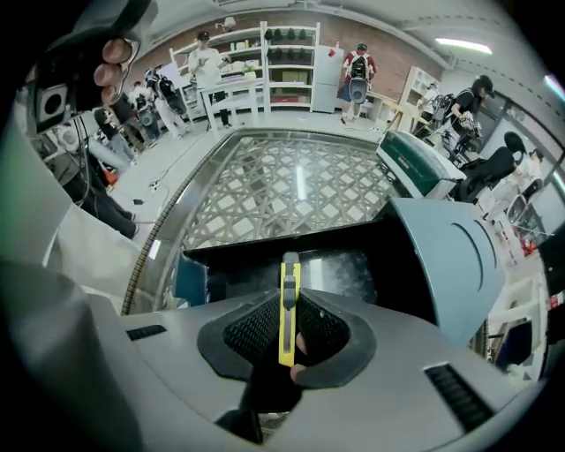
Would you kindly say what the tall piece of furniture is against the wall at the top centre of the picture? It is a white shelving unit with items on its shelves.
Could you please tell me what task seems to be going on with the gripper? Handling a utility knife
Which is at a greater distance from the camera, the spot at (371, 116) or the spot at (357, 109)? The spot at (371, 116)
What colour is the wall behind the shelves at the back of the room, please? Reddish brown
Quick one: depth of the lattice-topped table at pixel (282, 181)? Approximately 23.1 cm
What is the distance between the spot at (331, 222) and the lattice-topped table at pixel (282, 181), measured point to point? Approximately 11.2 cm
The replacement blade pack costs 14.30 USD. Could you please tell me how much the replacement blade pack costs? 14.30 USD
